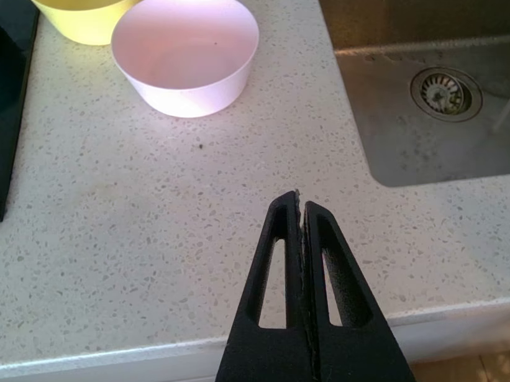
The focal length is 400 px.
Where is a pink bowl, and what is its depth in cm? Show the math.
Location: (186, 55)
Edges: (113, 57), (253, 57)
Apparent size = 253 - 113 = 140 px
True size: about 11.5 cm
Distance from the camera = focal length * true size / apparent size = 400 * 11.5 / 140 = 32.9 cm
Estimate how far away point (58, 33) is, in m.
0.396
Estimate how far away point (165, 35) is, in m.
0.359
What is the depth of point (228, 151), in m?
0.331
